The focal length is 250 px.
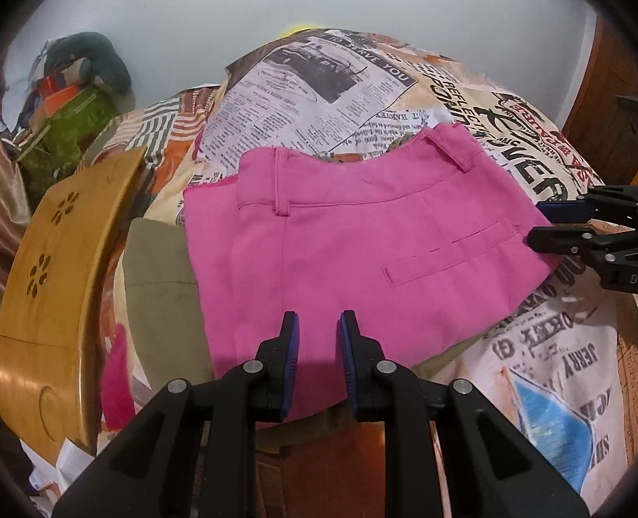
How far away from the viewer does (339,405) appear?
12.0 centimetres

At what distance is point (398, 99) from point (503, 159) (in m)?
0.166

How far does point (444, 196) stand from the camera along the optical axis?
0.159m

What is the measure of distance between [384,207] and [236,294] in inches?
4.03

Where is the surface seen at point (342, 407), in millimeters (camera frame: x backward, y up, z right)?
(-120, -81, 13)

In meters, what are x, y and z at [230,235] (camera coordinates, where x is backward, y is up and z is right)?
(-0.140, 0.014, -0.052)

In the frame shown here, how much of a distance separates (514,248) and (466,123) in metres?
0.258

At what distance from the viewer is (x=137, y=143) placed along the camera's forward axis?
16.00 inches

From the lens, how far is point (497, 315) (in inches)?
4.80

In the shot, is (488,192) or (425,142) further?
(425,142)

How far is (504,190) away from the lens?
0.485 feet

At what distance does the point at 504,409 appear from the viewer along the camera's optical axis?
0.089 meters

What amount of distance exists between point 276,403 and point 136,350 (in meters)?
0.105

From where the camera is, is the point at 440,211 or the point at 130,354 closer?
the point at 130,354

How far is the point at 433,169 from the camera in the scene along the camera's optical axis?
0.563 ft

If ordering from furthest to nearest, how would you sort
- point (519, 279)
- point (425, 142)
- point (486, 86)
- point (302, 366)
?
1. point (486, 86)
2. point (425, 142)
3. point (519, 279)
4. point (302, 366)

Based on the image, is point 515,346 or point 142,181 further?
point 142,181

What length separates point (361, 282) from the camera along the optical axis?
127 mm

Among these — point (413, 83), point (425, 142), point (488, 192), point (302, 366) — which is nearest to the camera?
point (302, 366)

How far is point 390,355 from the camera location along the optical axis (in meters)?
0.113

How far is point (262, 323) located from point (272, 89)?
1.035ft

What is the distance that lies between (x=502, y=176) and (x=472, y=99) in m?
0.295

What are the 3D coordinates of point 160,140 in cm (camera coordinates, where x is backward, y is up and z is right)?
(-43.4, 26.3, -35.6)
